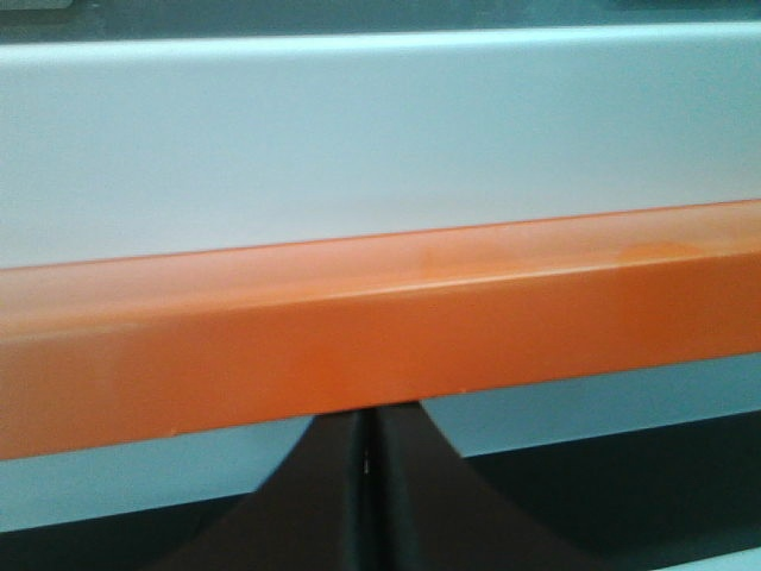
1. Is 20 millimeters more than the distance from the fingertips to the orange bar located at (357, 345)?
no
